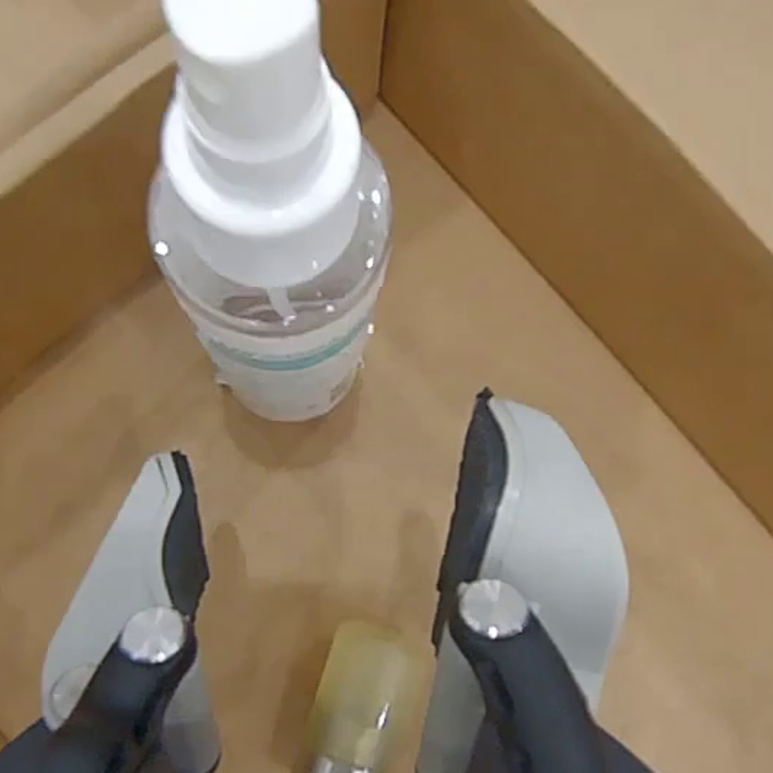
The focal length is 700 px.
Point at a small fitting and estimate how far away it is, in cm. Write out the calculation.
Position in the image: (353, 722)
Edges: (307, 734), (385, 758)
Size in the image = sqrt((385 - 307)^2 + (758 - 734)^2) = 82 px
Real size: about 2.1 cm
Distance = focal length * real size / size in the image = 700 * 2.1 / 82 = 17.9 cm
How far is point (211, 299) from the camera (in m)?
0.109
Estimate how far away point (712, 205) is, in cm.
14.3
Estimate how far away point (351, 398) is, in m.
0.203
